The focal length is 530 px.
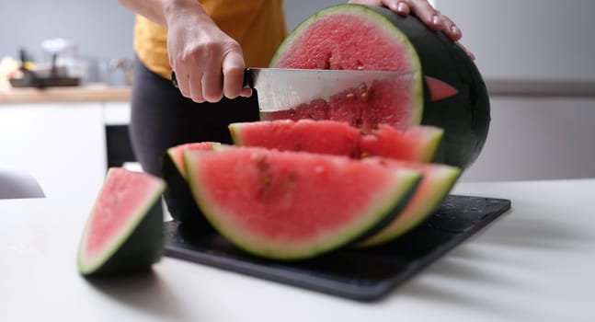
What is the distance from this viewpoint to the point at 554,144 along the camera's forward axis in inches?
82.9

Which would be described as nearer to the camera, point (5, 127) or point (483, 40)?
point (483, 40)

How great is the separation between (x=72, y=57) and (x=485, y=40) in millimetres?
2424

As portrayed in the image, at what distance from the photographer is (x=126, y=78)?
3133 mm

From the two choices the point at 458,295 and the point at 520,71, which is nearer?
the point at 458,295

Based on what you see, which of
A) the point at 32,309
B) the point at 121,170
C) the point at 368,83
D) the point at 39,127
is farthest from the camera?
the point at 39,127

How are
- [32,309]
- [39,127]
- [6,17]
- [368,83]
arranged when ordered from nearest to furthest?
1. [32,309]
2. [368,83]
3. [39,127]
4. [6,17]

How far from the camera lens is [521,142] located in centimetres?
210

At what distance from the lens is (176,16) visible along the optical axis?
103 cm

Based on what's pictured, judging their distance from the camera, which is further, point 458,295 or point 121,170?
point 121,170

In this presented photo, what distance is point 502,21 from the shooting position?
6.68 ft

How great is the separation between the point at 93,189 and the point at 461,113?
2315 mm

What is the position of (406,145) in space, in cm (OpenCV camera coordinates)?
(13, -2, 61)

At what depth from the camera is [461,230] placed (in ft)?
2.29

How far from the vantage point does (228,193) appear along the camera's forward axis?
23.1 inches

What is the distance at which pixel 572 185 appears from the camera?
3.64ft

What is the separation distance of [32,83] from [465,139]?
2507 millimetres

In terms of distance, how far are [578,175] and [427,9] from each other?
5.29 feet

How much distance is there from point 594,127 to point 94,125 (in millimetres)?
2251

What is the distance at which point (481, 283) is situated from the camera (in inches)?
21.4

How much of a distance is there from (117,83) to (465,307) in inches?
126

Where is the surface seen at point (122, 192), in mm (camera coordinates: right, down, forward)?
(-187, 34, 568)

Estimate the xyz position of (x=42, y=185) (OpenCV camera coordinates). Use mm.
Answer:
(-1270, 121, 2645)
